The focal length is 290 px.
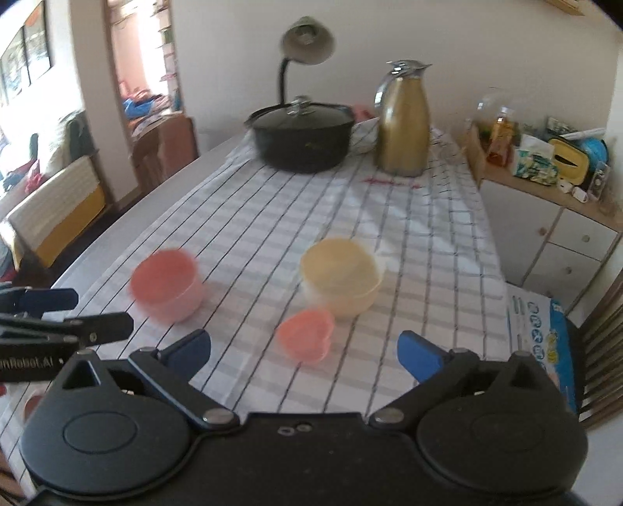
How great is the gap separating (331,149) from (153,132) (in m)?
0.867

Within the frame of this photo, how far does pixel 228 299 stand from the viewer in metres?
0.413

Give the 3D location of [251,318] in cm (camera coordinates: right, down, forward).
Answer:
(-7.5, 7.4, 39.0)

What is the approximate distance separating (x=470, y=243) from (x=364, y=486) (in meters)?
0.547

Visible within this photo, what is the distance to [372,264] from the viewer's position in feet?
1.273

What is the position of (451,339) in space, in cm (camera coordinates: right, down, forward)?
(19.8, 10.1, 35.0)

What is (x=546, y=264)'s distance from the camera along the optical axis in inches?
28.35

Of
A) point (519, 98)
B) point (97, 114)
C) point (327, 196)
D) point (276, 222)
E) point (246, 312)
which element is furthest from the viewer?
point (97, 114)

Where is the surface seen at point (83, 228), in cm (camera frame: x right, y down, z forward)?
(-155.4, -25.3, 158.6)

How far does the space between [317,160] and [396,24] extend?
2.096ft

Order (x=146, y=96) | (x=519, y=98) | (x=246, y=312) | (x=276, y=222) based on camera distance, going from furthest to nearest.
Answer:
(x=146, y=96)
(x=519, y=98)
(x=276, y=222)
(x=246, y=312)

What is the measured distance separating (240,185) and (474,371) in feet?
2.138

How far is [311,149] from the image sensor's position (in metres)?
0.619

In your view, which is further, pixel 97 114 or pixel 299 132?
pixel 97 114

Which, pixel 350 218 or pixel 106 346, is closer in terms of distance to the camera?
pixel 106 346

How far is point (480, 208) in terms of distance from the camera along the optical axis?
571 millimetres

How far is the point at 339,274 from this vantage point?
16.26 inches

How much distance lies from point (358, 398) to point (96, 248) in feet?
1.931

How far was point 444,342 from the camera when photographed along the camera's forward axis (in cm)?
34.8

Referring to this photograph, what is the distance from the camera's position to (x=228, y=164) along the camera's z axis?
2.406 ft

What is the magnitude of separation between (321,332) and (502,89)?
1.003 metres

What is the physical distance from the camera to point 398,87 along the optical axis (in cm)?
54.5

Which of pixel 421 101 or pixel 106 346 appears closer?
pixel 106 346
